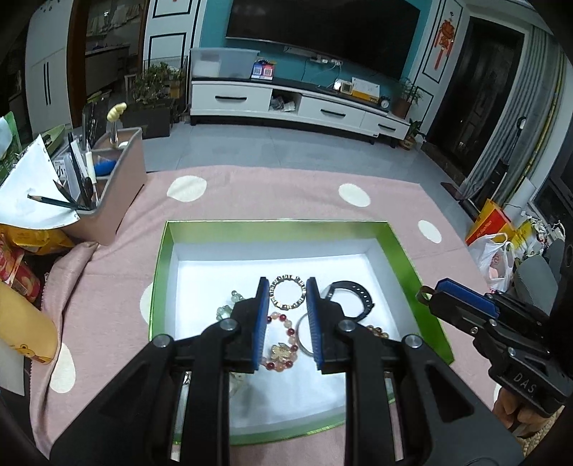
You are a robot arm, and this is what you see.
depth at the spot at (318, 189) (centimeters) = 42.2
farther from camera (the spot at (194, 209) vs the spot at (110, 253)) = spot at (194, 209)
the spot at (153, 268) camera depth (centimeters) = 23.8
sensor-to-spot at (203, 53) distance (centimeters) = 109.3
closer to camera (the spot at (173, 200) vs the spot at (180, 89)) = spot at (173, 200)
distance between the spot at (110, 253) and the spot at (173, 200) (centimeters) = 13.6
